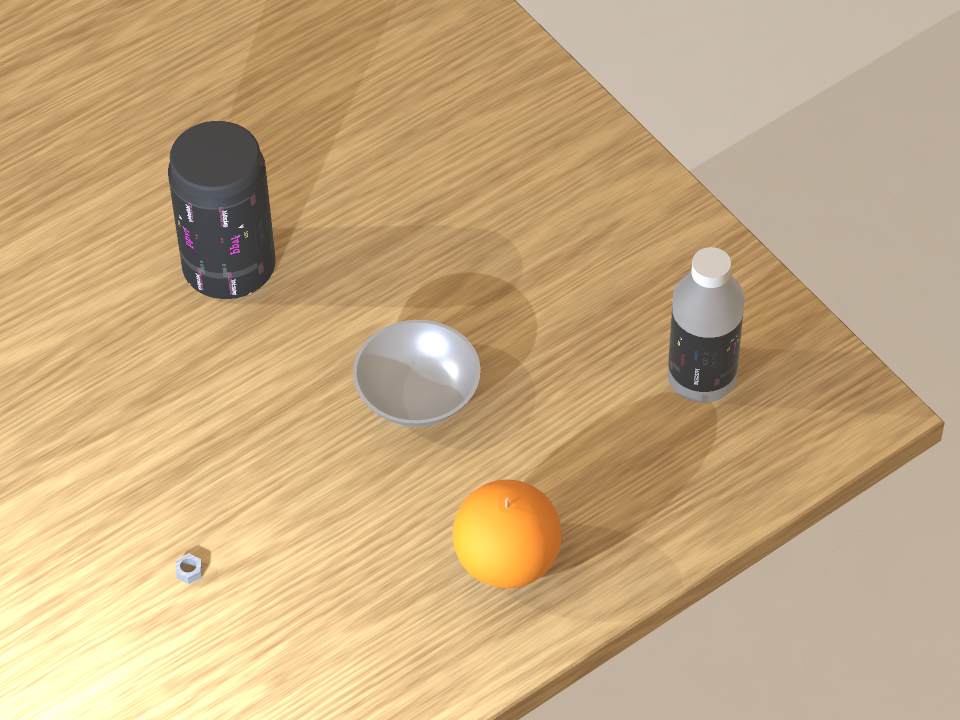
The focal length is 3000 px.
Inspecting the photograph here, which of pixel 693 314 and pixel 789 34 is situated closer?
pixel 693 314

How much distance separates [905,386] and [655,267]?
233 millimetres

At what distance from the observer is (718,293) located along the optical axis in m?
2.33

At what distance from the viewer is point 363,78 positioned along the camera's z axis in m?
2.63

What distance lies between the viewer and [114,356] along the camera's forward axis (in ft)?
8.07

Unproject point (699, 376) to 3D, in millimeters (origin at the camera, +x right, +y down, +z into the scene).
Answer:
(175, 13, 2397)

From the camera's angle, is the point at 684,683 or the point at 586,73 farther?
the point at 684,683

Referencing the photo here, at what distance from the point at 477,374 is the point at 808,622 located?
76.5cm

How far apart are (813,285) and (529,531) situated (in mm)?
1098

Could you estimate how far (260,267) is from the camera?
97.35 inches

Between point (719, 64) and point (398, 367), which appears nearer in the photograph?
point (398, 367)

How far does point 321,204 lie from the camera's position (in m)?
2.55

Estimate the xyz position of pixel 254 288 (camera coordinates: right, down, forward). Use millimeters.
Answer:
(-187, -59, 2486)

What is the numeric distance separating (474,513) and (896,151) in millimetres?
1273

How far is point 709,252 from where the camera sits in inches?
91.64

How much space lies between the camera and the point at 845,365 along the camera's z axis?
2446mm

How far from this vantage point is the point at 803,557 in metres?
3.09
